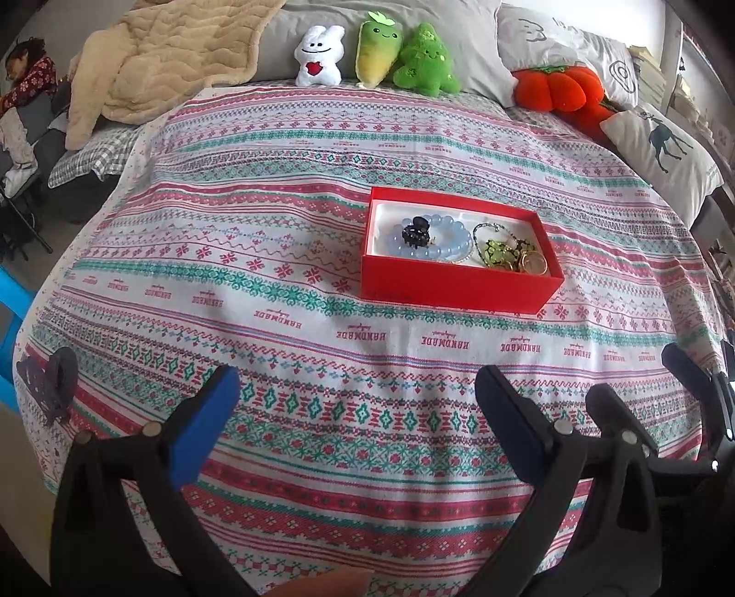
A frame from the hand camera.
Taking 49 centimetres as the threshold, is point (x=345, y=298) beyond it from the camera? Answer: No
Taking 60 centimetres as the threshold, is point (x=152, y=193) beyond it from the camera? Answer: No
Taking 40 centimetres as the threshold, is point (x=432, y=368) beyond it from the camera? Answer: No
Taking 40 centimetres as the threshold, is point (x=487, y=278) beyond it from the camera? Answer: No
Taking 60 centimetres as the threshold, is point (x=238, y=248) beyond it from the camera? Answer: No
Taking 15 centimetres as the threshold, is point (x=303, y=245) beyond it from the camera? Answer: Yes
